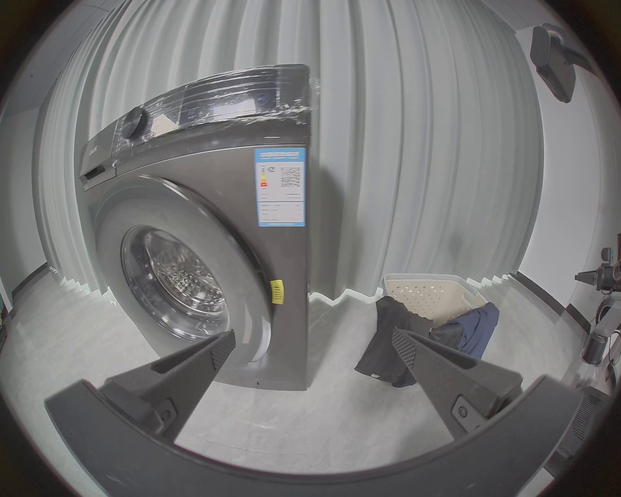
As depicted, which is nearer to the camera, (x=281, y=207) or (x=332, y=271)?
(x=281, y=207)

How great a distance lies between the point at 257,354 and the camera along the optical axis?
301mm

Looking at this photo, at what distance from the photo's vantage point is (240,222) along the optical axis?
241 millimetres

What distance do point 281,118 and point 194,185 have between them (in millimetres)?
159

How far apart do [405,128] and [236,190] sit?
89.5 cm

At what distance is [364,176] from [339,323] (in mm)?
752

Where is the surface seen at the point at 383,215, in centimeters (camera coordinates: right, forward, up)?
(36.0, 78.2, 15.8)

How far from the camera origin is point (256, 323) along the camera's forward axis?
0.268 metres

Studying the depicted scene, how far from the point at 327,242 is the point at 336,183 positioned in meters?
0.292

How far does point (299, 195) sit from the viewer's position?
228 mm

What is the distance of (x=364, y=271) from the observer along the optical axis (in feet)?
3.097

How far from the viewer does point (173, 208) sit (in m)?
0.191

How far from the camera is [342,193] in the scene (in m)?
0.719

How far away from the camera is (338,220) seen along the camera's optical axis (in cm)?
77.4

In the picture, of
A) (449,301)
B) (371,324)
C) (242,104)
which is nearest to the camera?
(242,104)

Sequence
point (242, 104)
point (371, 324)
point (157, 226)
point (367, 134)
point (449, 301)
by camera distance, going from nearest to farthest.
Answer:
point (242, 104)
point (157, 226)
point (449, 301)
point (367, 134)
point (371, 324)

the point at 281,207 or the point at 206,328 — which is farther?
the point at 206,328

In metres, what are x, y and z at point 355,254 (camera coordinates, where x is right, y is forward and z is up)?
(0.262, 0.942, -0.037)

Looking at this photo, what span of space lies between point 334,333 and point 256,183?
75.8 centimetres

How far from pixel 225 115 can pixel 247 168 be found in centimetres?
8.0

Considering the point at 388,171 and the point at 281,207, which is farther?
the point at 388,171

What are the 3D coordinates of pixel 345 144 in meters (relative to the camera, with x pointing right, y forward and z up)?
(0.150, 0.635, 0.438)

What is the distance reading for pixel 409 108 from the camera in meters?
0.608
